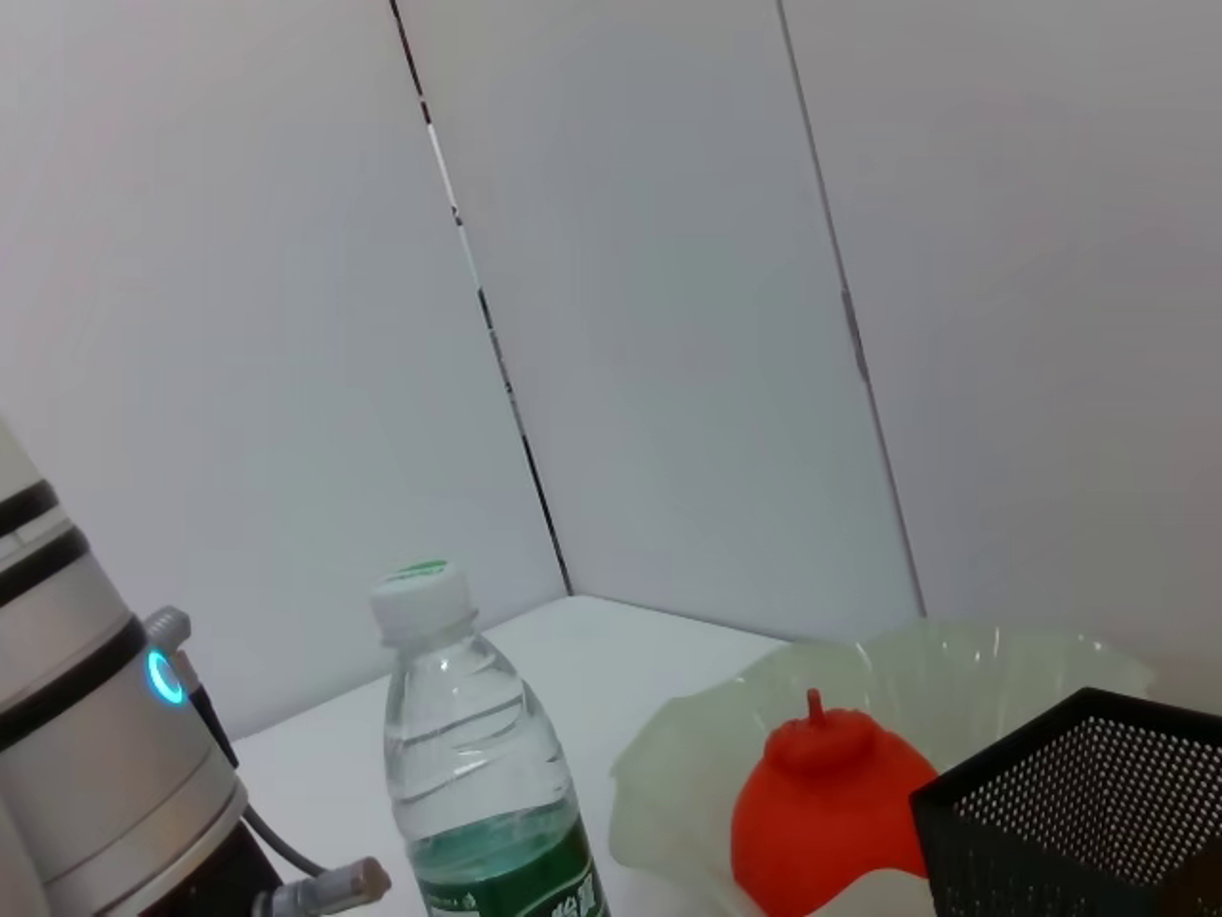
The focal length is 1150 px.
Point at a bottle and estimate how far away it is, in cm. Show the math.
Location: (476, 767)
Edge pixels: (386, 776), (552, 729)
Span in pixels = √((552 - 386)² + (776 - 729)²) = 173 px
Real span ≈ 5.7 cm
Distance = focal length · real span / span in pixels = 1150 · 5.7 / 173 = 37.9 cm
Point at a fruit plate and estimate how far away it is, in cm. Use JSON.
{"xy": [995, 677], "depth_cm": 51.4}
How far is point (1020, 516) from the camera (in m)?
0.54
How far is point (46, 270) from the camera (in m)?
0.77
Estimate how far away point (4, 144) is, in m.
0.76
